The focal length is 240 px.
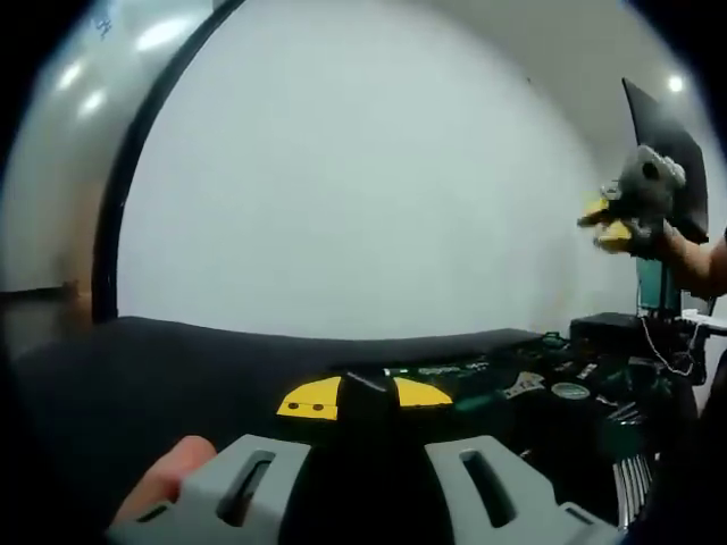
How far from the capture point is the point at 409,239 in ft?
1.946

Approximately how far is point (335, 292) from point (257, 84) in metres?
0.584

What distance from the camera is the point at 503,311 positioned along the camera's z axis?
742mm

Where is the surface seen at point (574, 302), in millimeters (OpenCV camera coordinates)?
(1203, 176, 1014)

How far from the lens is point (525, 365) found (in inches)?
11.83

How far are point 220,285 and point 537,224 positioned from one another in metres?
1.118

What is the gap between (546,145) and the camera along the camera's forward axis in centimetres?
89.0

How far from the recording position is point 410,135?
23.13 inches

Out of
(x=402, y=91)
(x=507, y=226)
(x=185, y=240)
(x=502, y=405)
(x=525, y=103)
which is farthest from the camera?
(x=525, y=103)

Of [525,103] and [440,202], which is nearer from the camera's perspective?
[440,202]

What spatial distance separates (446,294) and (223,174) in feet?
2.108

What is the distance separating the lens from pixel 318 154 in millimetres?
504

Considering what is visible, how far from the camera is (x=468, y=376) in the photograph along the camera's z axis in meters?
0.269

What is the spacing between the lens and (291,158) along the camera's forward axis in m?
0.483

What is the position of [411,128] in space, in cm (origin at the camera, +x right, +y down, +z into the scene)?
(12.3, -40.8, 58.9)

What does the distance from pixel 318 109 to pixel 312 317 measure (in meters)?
0.509

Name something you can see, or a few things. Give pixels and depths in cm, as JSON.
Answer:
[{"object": "big white wall", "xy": [341, 182], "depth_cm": 52.7}]

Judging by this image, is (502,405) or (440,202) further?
(440,202)
